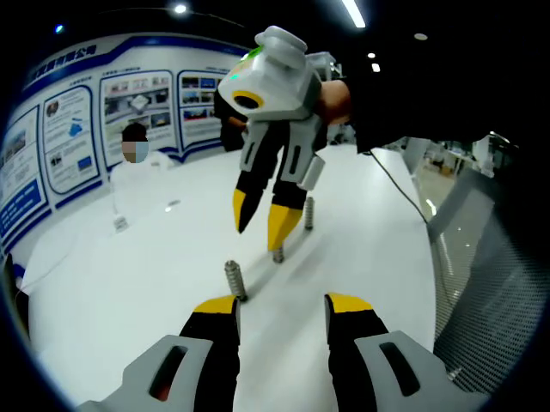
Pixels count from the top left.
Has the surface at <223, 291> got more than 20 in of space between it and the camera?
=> No.
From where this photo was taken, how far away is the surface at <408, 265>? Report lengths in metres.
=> 0.211 m.
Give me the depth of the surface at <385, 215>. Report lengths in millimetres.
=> 348 mm.
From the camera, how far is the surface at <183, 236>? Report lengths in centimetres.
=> 30.5 cm.
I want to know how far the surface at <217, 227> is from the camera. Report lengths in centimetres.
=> 33.0 cm.
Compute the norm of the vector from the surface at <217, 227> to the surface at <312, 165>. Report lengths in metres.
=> 0.242 m.
